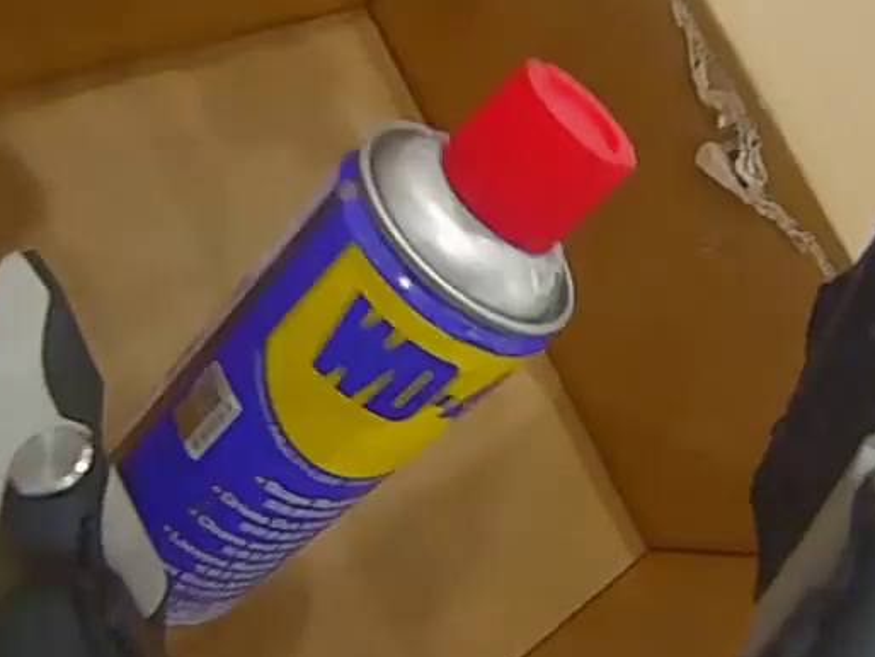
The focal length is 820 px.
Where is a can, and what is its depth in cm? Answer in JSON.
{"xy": [419, 286], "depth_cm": 16.7}
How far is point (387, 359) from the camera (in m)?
0.176
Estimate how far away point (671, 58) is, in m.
0.275
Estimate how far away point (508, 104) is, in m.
0.167
